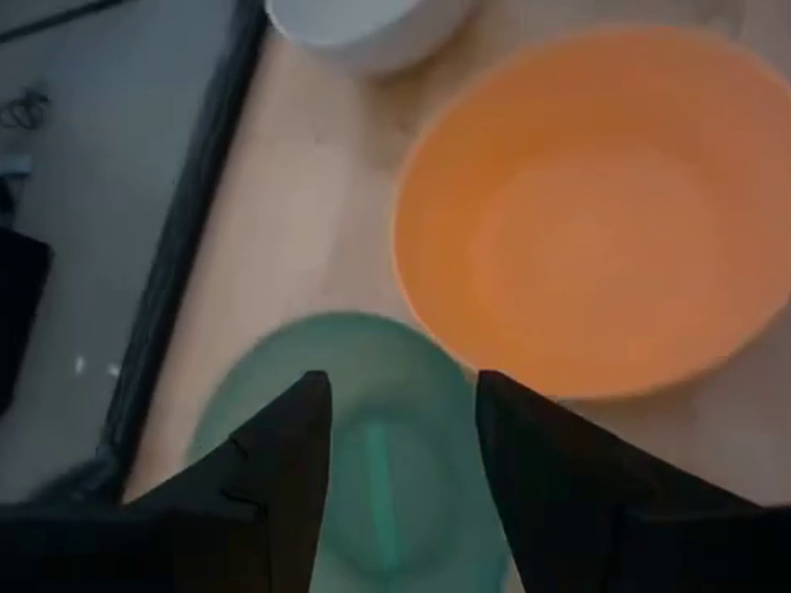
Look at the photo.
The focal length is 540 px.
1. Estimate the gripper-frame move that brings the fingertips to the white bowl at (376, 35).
Left 0.1 in / up 3.8 in / forward 9.7 in.
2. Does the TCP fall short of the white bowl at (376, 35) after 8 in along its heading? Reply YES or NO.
YES.
